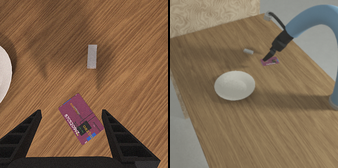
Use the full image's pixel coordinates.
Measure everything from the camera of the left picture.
### Work out how far the spot at pixel 154,43 is from the camera's viewpoint. Tell me briefly.
Around 22.9 cm.

### How far does the camera sit from the card at 81,119? Tell me briefly.
Maybe 21.2 cm.

### Need depth of the block at 92,56 from the camera. Tell me briefly.
Somewhere near 22.3 cm.

### i need the depth for the spot at pixel 141,27
Tell me briefly.
Roughly 23.8 cm.

### Where along the depth axis is the spot at pixel 26,111, counting from the camera? Tell me briefly.
I'd say 22.4 cm.

### Distance of the spot at pixel 103,66 from the lens? Tell me briefly.
It's 22.9 cm away.

